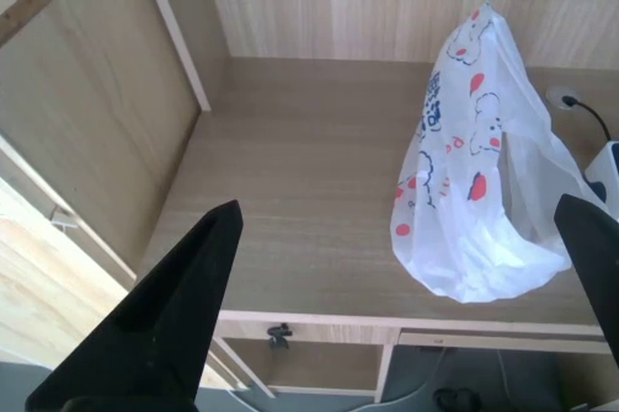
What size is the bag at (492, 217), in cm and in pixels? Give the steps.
Real size ≈ 26.5 cm
Edges: (426, 94), (531, 289)
Size in the image = √((531 − 426)² + (289 − 94)²) = 221 px
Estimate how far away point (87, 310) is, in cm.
61.4
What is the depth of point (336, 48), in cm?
70.2
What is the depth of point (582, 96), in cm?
68.2
